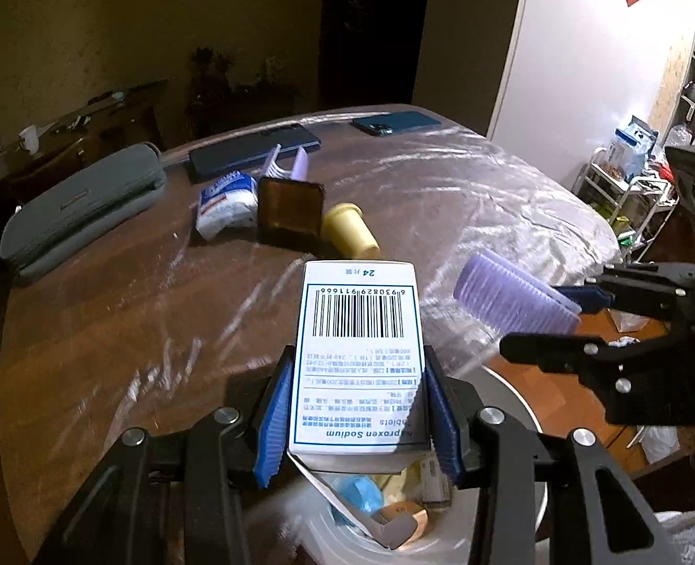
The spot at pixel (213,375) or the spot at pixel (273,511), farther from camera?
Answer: The spot at pixel (213,375), by depth.
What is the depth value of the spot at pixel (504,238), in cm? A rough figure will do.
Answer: I'd estimate 28 centimetres.
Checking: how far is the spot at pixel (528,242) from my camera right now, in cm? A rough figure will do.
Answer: 28 centimetres, roughly.
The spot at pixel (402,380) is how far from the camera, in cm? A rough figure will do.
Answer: It's about 10 centimetres away.
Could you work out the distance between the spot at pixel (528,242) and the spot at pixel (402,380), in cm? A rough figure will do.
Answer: Estimated: 25 centimetres.
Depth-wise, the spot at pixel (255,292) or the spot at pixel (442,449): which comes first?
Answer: The spot at pixel (442,449), I think.
